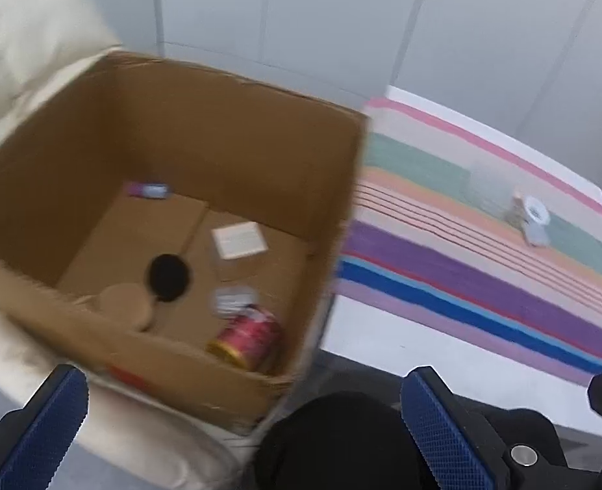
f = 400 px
<question>How much more depth does the point at (499, 147) have than the white card at pixel (239, 240)? Answer in a sentence.</question>
<answer>The additional distance from the camera to the point at (499, 147), beyond the white card at pixel (239, 240), is 23.5 centimetres.</answer>
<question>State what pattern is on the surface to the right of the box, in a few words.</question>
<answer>Multicoloured stripes</answer>
<question>Compute the depth of the red can at pixel (246, 337) in camera coordinates. Answer in a sentence.</question>
<answer>The red can at pixel (246, 337) is at a depth of 39.1 centimetres.</answer>
<question>How distant is the round tan disc at pixel (123, 305) from the white card at pixel (239, 240)? Answer in a sentence.</question>
<answer>The real-world distance between the white card at pixel (239, 240) and the round tan disc at pixel (123, 305) is approximately 15.3 centimetres.</answer>
<question>Find the distance between the point at (446, 179) and the silver packet at pixel (233, 299). Answer in a sentence.</question>
<answer>Between the point at (446, 179) and the silver packet at pixel (233, 299), the distance is 38.4 centimetres.</answer>
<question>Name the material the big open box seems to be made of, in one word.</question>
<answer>Cardboard</answer>
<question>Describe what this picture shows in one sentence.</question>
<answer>An open box holding a few small items, including a red can and round discs, sits beside a colourful striped surface, with gripper parts visible at the bottom edge.</answer>
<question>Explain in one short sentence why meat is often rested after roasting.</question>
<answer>Resting helps the meat hold on to its juices when it is cut.</answer>
